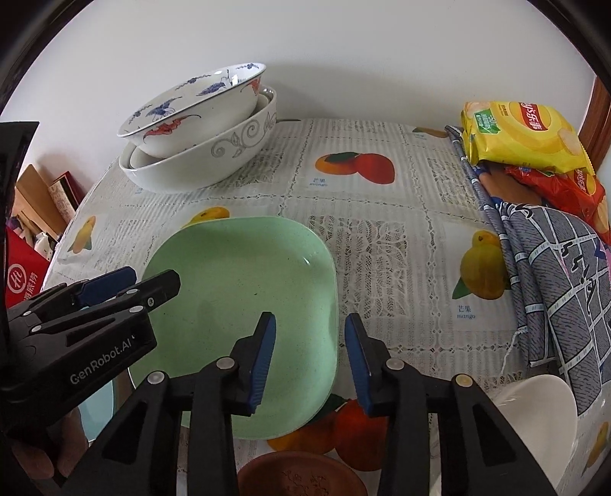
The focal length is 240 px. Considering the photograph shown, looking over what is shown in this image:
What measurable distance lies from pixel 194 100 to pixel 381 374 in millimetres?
367

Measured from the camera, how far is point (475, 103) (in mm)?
195

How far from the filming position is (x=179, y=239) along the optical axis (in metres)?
0.16

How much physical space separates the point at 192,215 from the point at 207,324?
111 millimetres

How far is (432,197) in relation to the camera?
0.668ft

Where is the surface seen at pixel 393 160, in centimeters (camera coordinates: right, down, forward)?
(9.3, -11.1, 23.4)

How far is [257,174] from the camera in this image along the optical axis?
234mm

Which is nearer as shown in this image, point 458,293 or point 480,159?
point 458,293

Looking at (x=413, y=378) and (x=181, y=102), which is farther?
(x=181, y=102)

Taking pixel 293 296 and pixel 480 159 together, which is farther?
pixel 480 159

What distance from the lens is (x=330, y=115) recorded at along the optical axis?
0.984 feet

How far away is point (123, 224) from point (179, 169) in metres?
0.13

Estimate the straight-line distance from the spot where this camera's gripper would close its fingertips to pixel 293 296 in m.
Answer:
0.04

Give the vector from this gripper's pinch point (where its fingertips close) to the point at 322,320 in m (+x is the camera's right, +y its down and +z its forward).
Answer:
(0.007, 0.003, 0.021)

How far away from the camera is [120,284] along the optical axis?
0.453 feet

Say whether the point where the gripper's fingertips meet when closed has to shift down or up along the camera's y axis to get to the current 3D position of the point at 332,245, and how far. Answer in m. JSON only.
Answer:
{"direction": "up", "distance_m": 0.047}

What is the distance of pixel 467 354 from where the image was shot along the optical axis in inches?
5.07

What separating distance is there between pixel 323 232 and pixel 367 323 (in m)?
0.08

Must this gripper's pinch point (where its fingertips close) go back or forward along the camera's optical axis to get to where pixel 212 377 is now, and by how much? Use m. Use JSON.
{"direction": "back", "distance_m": 0.062}

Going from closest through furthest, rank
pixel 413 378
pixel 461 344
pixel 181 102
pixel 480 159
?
pixel 413 378, pixel 461 344, pixel 480 159, pixel 181 102

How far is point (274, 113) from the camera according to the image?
20.5 cm

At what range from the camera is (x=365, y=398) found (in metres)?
0.07

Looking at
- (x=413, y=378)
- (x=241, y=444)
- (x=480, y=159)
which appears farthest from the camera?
(x=480, y=159)

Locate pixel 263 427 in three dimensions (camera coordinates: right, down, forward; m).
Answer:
(-0.025, 0.088, 0.099)

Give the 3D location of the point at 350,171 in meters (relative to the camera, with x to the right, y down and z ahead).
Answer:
(0.040, -0.090, 0.225)

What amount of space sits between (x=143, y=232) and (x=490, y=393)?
35.0 cm
